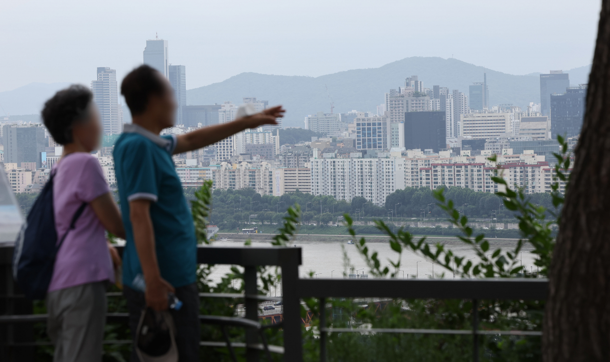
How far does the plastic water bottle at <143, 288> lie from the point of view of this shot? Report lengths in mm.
Close to 3121 mm.
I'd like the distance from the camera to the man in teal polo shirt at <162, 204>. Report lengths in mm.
It's roughly 3143 mm from the lens.
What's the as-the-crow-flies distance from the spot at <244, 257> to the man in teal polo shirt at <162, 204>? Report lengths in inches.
Looks like 17.6 in.
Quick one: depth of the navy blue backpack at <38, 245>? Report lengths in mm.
I'd estimate 3212 mm.
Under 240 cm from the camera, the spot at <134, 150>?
nope
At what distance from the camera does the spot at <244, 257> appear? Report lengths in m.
Looks like 3.414 m.
